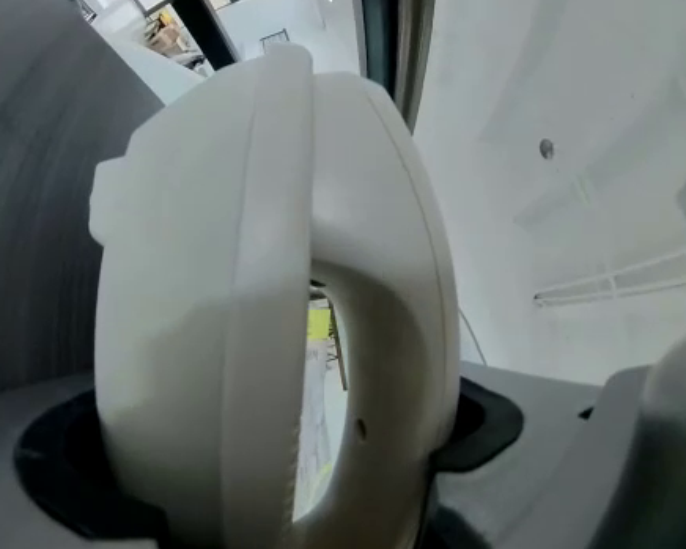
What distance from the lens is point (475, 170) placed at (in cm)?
366.2

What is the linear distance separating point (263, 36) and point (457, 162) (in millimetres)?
5693

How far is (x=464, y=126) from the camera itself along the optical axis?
358.8 cm

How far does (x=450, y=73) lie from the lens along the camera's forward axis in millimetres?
3176

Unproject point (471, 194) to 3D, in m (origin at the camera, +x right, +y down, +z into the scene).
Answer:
(2.122, -1.227, 3.685)

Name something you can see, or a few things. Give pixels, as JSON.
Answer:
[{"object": "white handset", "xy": [250, 316]}]

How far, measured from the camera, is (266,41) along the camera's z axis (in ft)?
13.688

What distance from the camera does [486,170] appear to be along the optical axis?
356.0cm

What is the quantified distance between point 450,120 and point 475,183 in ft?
4.281

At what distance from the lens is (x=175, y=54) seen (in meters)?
3.170

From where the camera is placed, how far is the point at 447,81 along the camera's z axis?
10.983 ft

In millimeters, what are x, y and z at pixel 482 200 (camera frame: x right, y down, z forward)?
(2262, -1101, 3613)

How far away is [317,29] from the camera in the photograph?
4243 mm

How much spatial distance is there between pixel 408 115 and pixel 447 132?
4546mm

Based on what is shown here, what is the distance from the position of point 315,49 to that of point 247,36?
1869 mm
